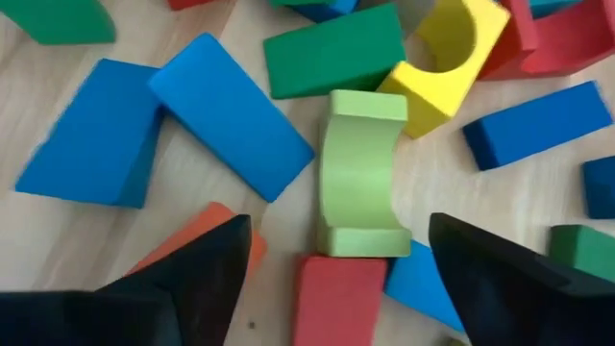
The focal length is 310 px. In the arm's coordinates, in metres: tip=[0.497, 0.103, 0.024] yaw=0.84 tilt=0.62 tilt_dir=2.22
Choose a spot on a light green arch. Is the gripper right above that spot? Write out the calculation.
Light green arch: at (362, 173)
Where the gripper would land: (340, 226)
Gap right in the picture ≈ 0.013 m
Gap up in the picture ≈ 0.022 m
Picture right, in the arm's axes = (cos(yaw), sin(yaw)) = (cos(0.84), sin(0.84)) = (0.667, 0.745)
Picture up, in the arm's axes = (-sin(yaw), cos(yaw)) = (-0.745, 0.667)
Move = gap right × picture right + gap up × picture up = 0.013 × (0.667, 0.745) + 0.022 × (-0.745, 0.667) = (-0.008, 0.024) m
Goal = tip + move = (0.497, 0.103) + (-0.008, 0.024) = (0.489, 0.127) m
Length of the move = √((-0.008)² + 0.024²) = 0.025 m
Lined up (within 0.02 m)? 0.025 ≥ 0.02, so no
